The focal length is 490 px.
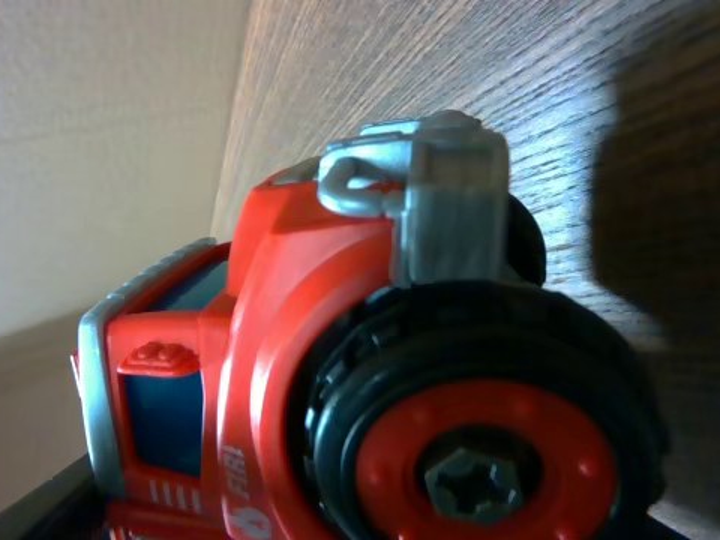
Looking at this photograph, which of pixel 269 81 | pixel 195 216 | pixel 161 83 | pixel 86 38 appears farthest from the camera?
pixel 195 216

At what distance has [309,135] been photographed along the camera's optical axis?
0.21 metres

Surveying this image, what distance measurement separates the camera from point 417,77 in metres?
0.13

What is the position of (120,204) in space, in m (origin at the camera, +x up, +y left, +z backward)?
(0.061, 0.223, -0.440)

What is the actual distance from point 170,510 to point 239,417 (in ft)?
0.07

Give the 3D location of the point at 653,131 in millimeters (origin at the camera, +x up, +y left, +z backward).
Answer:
(22, -46, -78)

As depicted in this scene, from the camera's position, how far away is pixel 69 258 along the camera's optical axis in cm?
55.5

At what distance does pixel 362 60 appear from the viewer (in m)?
0.15

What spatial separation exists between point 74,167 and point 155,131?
0.07 meters

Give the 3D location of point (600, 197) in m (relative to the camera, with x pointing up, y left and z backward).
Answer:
(0.013, -0.044, -0.090)

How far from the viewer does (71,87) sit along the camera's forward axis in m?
0.24

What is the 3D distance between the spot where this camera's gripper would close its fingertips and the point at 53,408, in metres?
1.10

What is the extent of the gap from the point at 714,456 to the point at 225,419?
0.272 feet

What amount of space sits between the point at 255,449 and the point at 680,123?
0.08 meters

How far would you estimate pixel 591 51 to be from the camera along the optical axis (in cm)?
8.3

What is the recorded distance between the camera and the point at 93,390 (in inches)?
2.50

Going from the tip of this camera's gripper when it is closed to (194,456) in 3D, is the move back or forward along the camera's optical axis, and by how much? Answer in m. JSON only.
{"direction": "back", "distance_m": 0.030}

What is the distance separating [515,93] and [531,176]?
17 millimetres

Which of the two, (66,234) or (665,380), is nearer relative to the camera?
(665,380)

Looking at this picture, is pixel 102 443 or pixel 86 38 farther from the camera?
pixel 86 38

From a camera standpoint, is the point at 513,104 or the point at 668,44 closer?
the point at 668,44

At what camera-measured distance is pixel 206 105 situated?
315 millimetres

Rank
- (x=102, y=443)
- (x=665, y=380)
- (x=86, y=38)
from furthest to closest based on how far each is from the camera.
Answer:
(x=86, y=38), (x=665, y=380), (x=102, y=443)

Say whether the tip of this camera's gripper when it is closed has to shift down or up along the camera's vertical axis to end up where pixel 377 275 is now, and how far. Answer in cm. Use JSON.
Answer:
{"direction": "up", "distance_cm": 3.4}

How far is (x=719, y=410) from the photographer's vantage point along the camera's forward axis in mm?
82

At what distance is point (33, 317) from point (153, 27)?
0.80m

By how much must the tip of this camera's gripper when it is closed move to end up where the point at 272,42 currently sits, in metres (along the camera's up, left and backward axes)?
(0.138, 0.035, -0.124)
